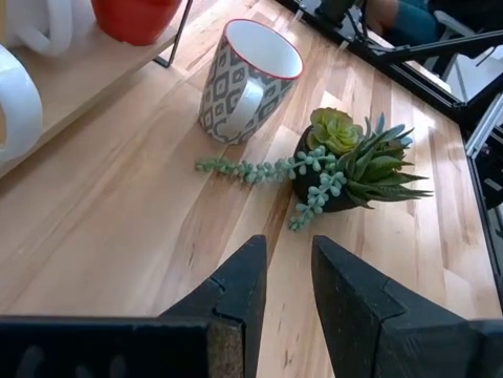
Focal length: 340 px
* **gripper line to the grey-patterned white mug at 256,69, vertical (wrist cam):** up: 5cm
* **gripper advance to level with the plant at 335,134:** 25cm
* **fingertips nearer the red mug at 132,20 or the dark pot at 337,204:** the dark pot
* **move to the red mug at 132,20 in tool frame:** left: 13cm, then up: 10cm, then forward: 25cm
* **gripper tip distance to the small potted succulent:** 23cm
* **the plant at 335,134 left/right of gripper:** right
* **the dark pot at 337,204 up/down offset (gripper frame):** down: 7cm
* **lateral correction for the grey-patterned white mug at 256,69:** left
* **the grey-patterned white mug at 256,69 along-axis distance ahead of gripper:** 21cm
